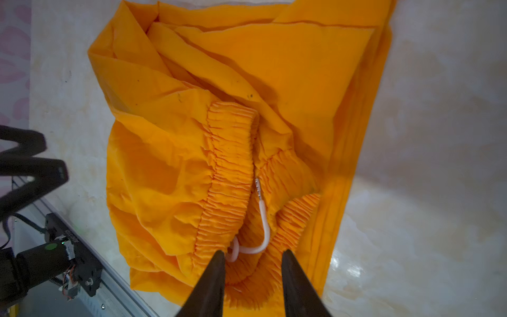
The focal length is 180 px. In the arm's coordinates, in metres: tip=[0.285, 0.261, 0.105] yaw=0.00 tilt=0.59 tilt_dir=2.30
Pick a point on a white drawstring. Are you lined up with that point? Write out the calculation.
White drawstring: at (264, 228)
Going straight down, the gripper lands at: (278, 220)
Gap right in the image ≈ -0.010 m
Gap up in the image ≈ -0.005 m
Image right, in the arm's axes = (cos(yaw), sin(yaw)) = (cos(0.00), sin(0.00)) = (1.000, 0.000)
Image up, in the arm's axes = (-sin(yaw), cos(yaw)) = (0.000, 1.000)
Move = gap right × image right + gap up × image up = -0.010 × (1.000, 0.000) + (-0.005) × (0.000, 1.000) = (-0.010, -0.005) m
Target = tip + move = (0.285, 0.261) + (-0.010, -0.005) = (0.275, 0.256) m
Distance to move = √((-0.010)² + (-0.005)²) = 0.011 m
Lined up (within 0.02 m)? 0.011 < 0.02, so yes
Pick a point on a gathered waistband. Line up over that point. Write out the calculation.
Gathered waistband: at (230, 169)
Going straight down, the gripper lands at: (278, 220)
Gap right in the image ≈ -0.037 m
Gap up in the image ≈ 0.039 m
Image right, in the arm's axes = (cos(yaw), sin(yaw)) = (cos(0.00), sin(0.00)) = (1.000, 0.000)
Image up, in the arm's axes = (-sin(yaw), cos(yaw)) = (0.000, 1.000)
Move = gap right × image right + gap up × image up = -0.037 × (1.000, 0.000) + 0.039 × (0.000, 1.000) = (-0.037, 0.039) m
Target = tip + move = (0.285, 0.261) + (-0.037, 0.039) = (0.248, 0.300) m
Distance to move = √((-0.037)² + 0.039²) = 0.054 m
Lined up already (within 0.02 m)? 0.054 ≥ 0.02, so no
